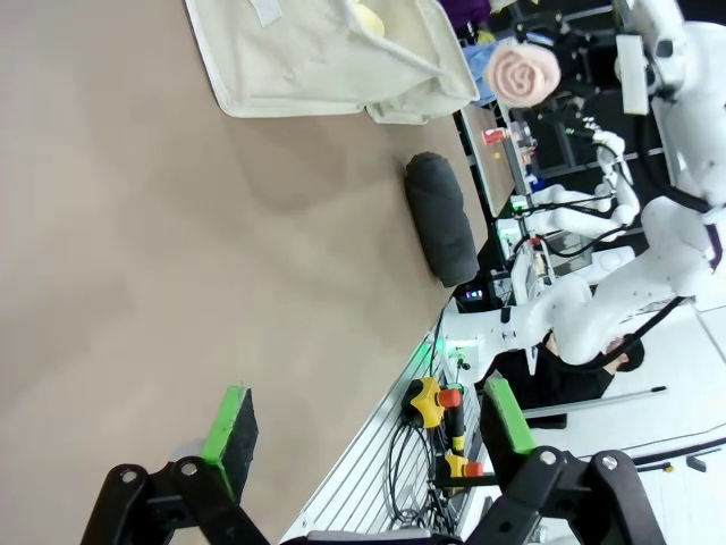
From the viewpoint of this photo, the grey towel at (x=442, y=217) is sixty-one centimetres away.
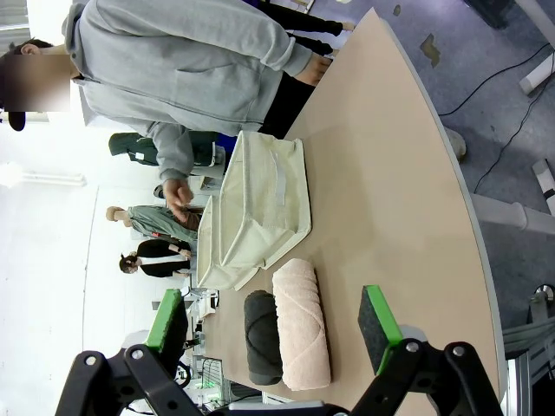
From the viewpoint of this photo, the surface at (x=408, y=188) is thirty-five centimetres away.
